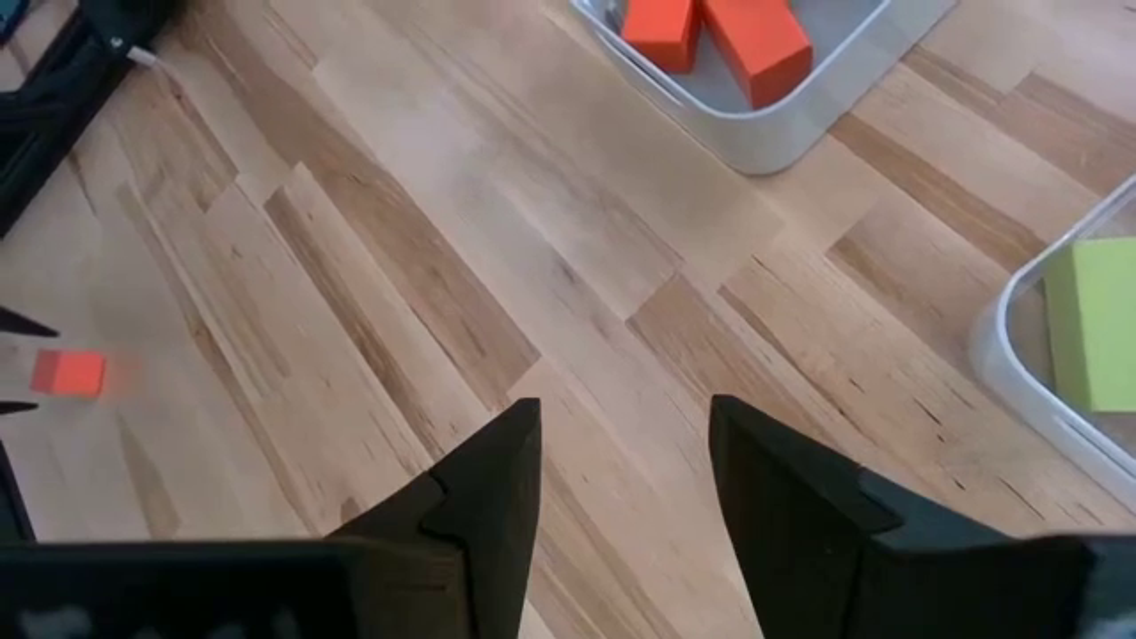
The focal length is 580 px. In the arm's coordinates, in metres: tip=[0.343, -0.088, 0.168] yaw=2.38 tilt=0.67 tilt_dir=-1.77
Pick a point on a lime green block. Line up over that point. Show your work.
Lime green block: pixel (1090, 272)
Spot straight below the gripper: (750, 429)
Gap right in the picture ≈ 0.124 m
Gap up in the picture ≈ 0.054 m
Picture right, in the arm's axes = (cos(yaw), sin(yaw)) = (cos(2.38), sin(2.38)) = (-0.724, 0.690)
Picture up, in the arm's axes = (-sin(yaw), cos(yaw)) = (-0.690, -0.724)
Move = gap right · picture right + gap up · picture up = 0.124 · (-0.724, 0.690) + 0.054 · (-0.690, -0.724) = (-0.127, 0.046) m
Goal = tip + move = (0.343, -0.088) + (-0.127, 0.046) = (0.216, -0.042) m
Length of the move = √((-0.127)² + 0.046²) = 0.135 m
Lined up to begin with (within 0.02 m)? 0.135 ≥ 0.02, so no
